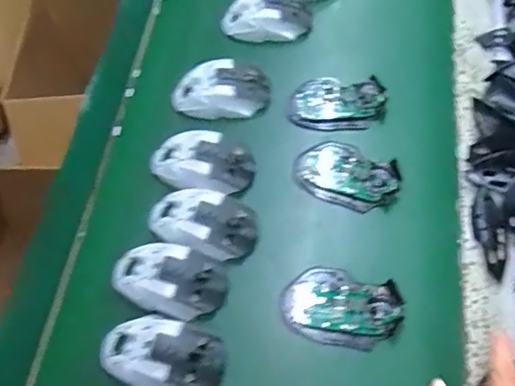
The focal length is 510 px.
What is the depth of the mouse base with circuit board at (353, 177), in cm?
56.4
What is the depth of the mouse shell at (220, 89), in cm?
61.5
